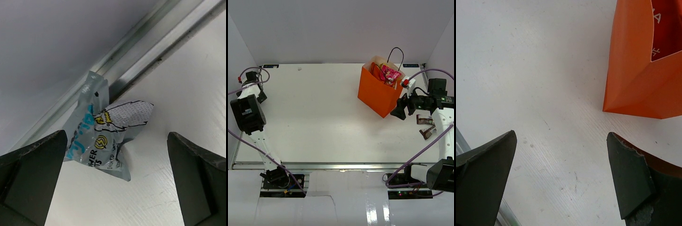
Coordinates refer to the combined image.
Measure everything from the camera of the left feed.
Question: Looking at this photo, what's the depth of pixel (43, 148)? Report lengths in centimeters. Round it. Say it as you would aloud.
Answer: eleven centimetres

Question: Tell me the distance from the camera to the aluminium edge rail at (164, 42). Report lengths in centimeters. Round it. Say it as you would aloud.
Answer: fifteen centimetres

Question: Could you estimate how far the pale blue foil snack packet at (102, 134) is from the camera? Report lengths in centimeters. Round it. Say it as you would aloud.
Answer: fifteen centimetres

Question: Say which is nearer to the lens: pixel (198, 66) or pixel (158, 151).
Answer: pixel (198, 66)

Question: How far away from the viewer does pixel (204, 187) sit? Report lengths in centimeters. Round it. Say it as you would aloud.
Answer: eight centimetres

